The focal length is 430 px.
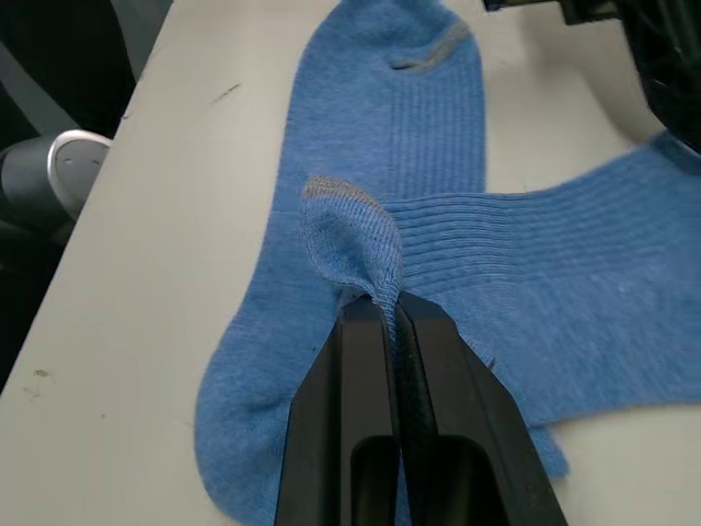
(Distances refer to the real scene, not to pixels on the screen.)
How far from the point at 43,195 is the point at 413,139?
0.256 m

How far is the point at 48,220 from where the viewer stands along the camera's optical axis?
0.286 m

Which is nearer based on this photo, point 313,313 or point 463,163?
point 313,313

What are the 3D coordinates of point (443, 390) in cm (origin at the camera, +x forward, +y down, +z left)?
(6.4, 1.9, -1.4)

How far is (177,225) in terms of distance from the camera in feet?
0.520

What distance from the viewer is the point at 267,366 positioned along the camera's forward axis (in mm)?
116

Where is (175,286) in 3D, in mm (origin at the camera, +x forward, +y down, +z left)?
(145, 8, 59)

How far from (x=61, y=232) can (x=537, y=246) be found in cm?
30.5

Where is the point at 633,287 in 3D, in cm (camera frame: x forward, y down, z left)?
(12.9, 0.7, -8.6)

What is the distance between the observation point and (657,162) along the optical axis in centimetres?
15.2

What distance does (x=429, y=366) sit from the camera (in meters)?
0.068

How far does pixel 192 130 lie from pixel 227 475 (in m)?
0.139

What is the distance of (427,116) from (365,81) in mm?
34

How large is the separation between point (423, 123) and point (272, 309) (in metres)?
0.095

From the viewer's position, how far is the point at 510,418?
6.3 cm

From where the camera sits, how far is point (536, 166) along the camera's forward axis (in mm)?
159

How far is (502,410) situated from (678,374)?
8.6 cm

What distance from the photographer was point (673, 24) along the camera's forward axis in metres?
0.134

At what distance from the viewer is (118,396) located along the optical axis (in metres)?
0.129

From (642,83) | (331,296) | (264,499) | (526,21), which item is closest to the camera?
(264,499)

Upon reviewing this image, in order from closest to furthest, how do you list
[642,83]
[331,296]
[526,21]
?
[331,296], [642,83], [526,21]

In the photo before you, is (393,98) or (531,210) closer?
(531,210)

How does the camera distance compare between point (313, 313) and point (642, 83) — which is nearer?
point (313, 313)
